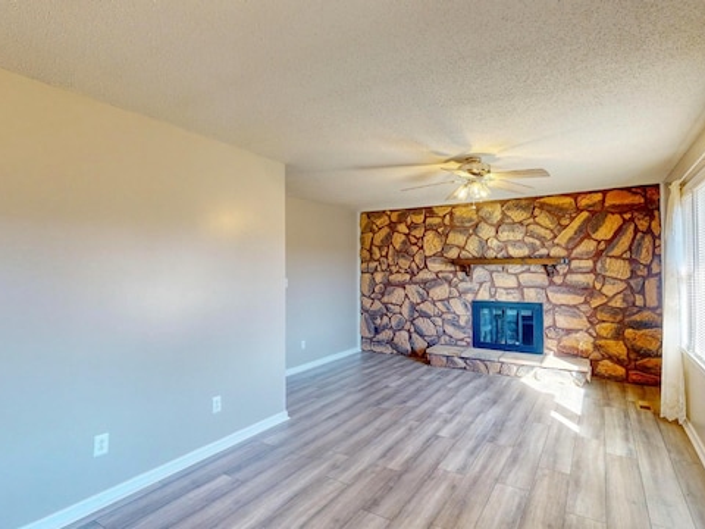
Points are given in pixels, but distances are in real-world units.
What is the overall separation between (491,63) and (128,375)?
2.76 m

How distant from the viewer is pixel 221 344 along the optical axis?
3188 millimetres

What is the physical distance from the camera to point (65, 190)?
2.31m

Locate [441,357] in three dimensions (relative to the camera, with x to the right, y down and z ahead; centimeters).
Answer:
(125, 130, 563)

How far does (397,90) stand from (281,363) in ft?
8.48

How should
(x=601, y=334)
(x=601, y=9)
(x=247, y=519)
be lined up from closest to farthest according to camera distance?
(x=601, y=9), (x=247, y=519), (x=601, y=334)

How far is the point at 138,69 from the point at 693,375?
14.3ft

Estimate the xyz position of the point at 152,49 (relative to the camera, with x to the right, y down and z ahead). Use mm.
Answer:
(-913, -982, 1859)

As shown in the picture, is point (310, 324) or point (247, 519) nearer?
point (247, 519)

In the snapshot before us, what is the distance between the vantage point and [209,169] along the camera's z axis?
3.11 m

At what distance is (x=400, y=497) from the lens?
2.48 meters

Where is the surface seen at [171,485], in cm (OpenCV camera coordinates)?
(-118, 144, 265)

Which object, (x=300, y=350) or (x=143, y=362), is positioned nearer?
(x=143, y=362)

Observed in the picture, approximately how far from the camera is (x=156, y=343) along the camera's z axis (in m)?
2.74

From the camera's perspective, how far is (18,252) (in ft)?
6.96

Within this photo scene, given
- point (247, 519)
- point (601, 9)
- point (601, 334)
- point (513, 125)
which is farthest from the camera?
point (601, 334)

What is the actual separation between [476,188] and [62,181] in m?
3.15

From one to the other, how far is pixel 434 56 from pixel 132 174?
1981 millimetres

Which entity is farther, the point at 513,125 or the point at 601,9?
the point at 513,125

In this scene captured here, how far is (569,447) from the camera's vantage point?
311 centimetres

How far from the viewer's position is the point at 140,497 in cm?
252

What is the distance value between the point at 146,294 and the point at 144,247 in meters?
0.31

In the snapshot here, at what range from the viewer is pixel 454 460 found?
9.64 feet
